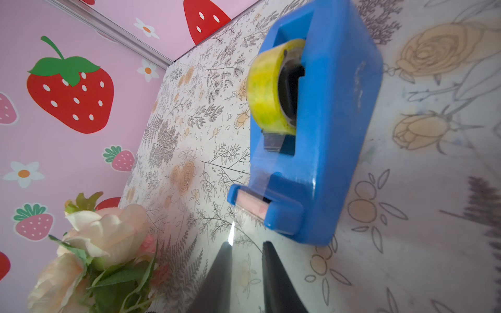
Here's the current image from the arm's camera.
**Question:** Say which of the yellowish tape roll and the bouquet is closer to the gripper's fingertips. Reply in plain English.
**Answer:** The yellowish tape roll is the nearer one.

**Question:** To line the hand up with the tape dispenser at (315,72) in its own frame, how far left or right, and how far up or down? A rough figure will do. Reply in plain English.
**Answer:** You'd move 29 millimeters right and 83 millimeters up.

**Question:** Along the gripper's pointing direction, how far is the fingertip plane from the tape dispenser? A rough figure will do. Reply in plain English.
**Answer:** Approx. 21 millimeters.

